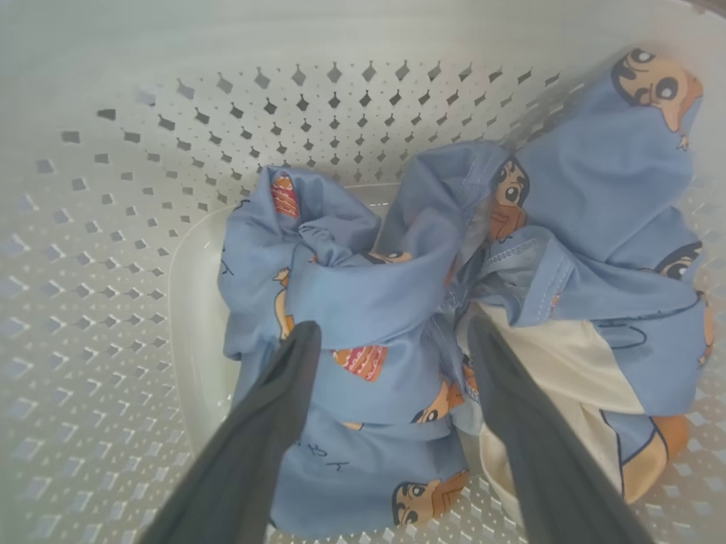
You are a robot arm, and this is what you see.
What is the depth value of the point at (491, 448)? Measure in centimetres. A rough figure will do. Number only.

18

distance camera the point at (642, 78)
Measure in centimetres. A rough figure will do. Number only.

11

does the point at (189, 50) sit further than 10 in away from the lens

nope

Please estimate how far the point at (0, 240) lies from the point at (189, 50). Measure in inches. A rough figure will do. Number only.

3

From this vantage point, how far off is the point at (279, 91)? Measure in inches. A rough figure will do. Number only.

5

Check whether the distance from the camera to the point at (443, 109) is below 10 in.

yep

